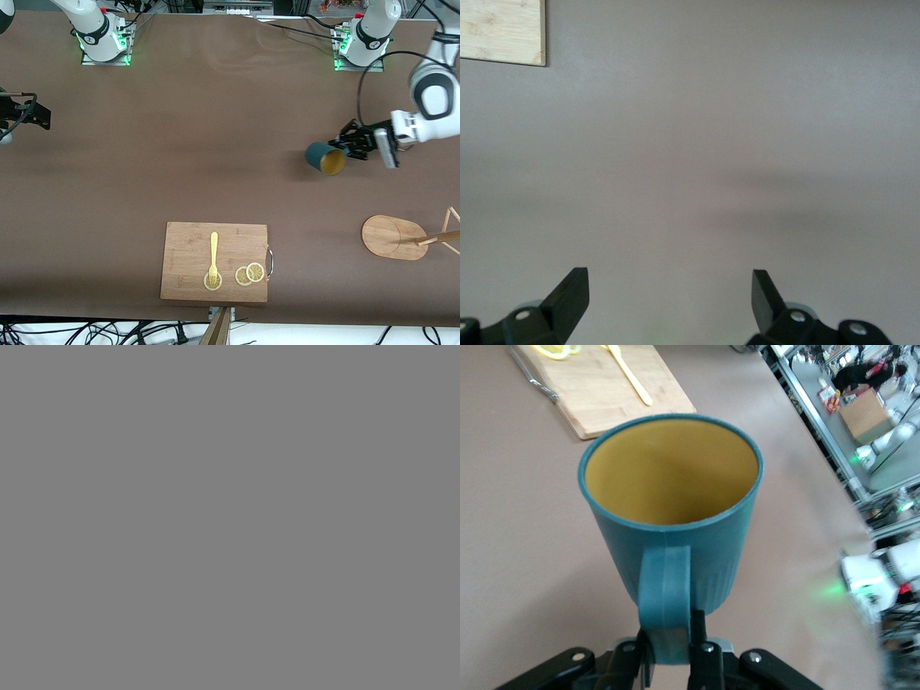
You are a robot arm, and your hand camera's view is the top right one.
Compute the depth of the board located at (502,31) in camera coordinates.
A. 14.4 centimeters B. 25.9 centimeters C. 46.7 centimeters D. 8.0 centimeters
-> C.
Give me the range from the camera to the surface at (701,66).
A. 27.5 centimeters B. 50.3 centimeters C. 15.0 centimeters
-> B.
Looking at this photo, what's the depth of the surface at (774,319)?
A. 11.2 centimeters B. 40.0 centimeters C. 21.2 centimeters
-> A.
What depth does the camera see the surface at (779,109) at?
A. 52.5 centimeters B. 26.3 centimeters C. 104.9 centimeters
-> A.
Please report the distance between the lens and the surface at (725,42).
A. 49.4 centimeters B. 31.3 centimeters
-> A.
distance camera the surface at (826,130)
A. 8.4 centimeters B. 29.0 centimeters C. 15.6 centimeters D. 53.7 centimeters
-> D.
